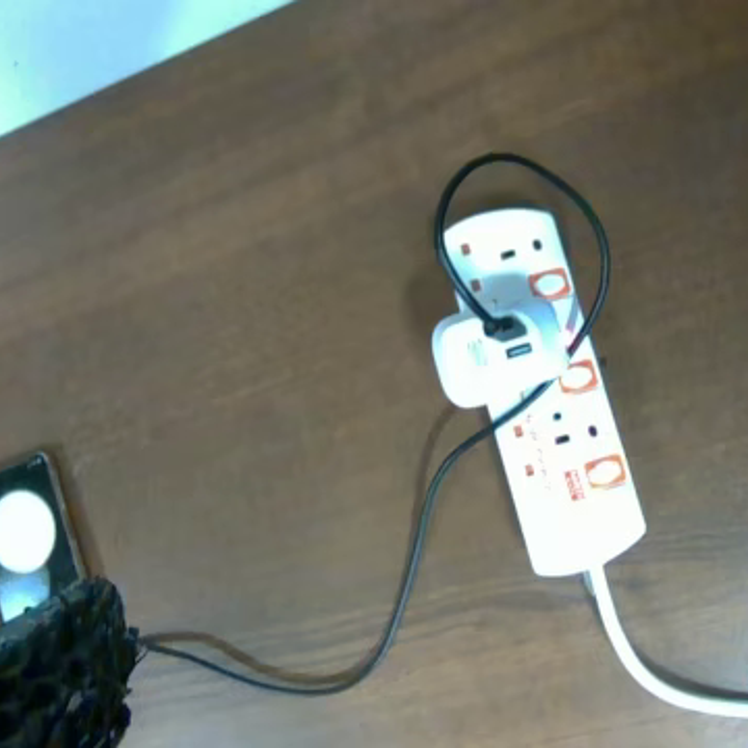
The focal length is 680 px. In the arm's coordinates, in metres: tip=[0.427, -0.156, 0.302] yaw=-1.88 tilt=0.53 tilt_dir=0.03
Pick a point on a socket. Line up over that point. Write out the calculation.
Socket: at (564, 449)
Going straight down, the gripper lands at: (554, 472)
Error right in the image: about 0.005 m
Error up in the image: about 0.013 m
Image right, in the arm's axes = (cos(yaw), sin(yaw)) = (cos(-1.88), sin(-1.88)) = (-0.304, -0.953)
Image up, in the arm's axes = (-sin(yaw), cos(yaw)) = (0.953, -0.304)
Move = error right * image right + error up * image up = 0.005 * (-0.304, -0.953) + 0.013 * (0.953, -0.304) = (0.011, -0.009) m
New position = tip + move = (0.427, -0.156) + (0.011, -0.009) = (0.438, -0.165) m
Distance to move = sqrt(0.011^2 + (-0.009)^2) = 0.014 m
Lined up before moving (within 0.02 m)? 0.014 < 0.02, so yes
